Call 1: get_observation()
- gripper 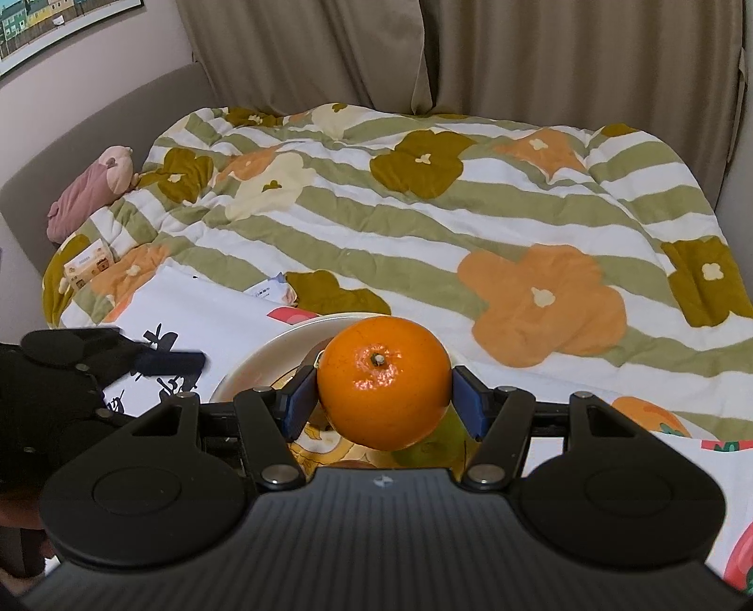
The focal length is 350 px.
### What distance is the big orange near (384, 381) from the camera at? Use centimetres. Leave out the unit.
12

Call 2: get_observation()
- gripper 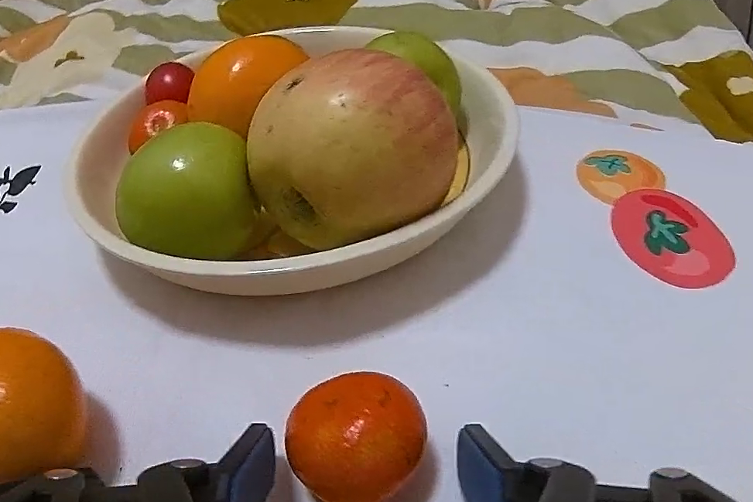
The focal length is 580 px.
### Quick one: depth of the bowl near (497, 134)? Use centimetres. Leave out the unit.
23

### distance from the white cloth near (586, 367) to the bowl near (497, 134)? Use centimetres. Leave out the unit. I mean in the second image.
10

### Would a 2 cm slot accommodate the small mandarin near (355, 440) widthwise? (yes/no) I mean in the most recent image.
No

